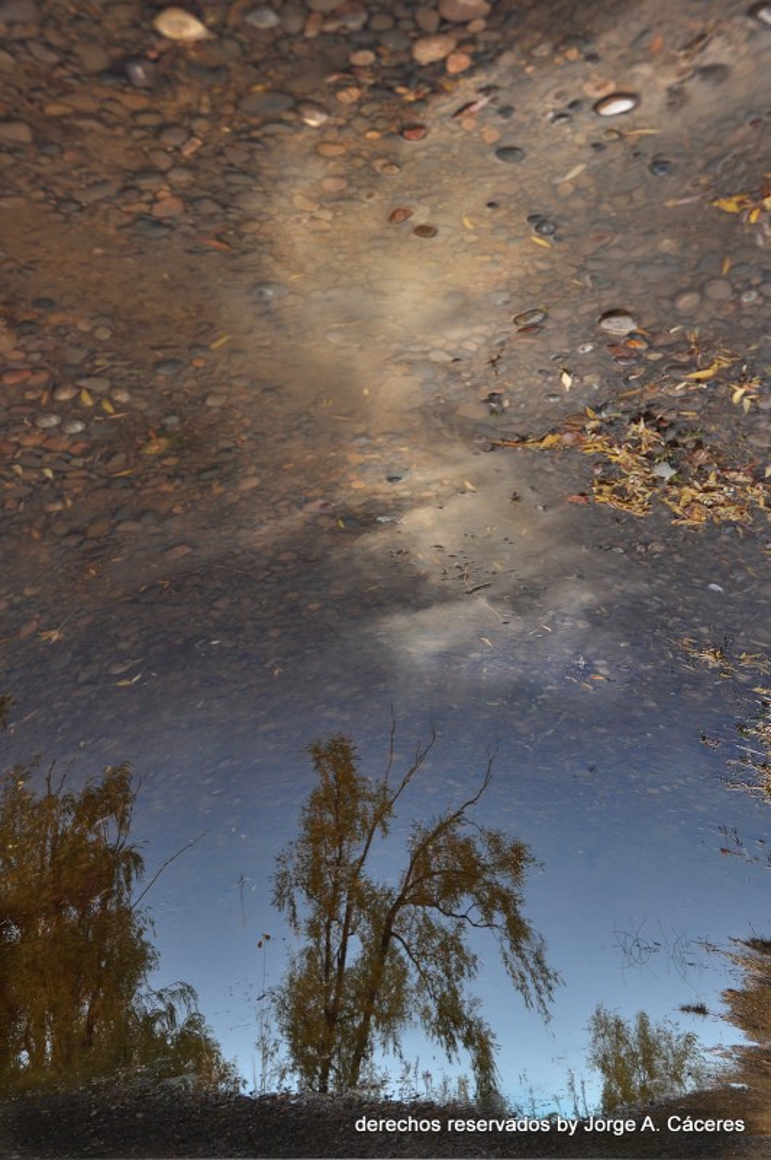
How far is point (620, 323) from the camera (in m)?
2.91
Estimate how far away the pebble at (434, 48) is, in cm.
210.0
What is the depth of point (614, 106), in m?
2.24
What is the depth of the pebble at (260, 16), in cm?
200.0
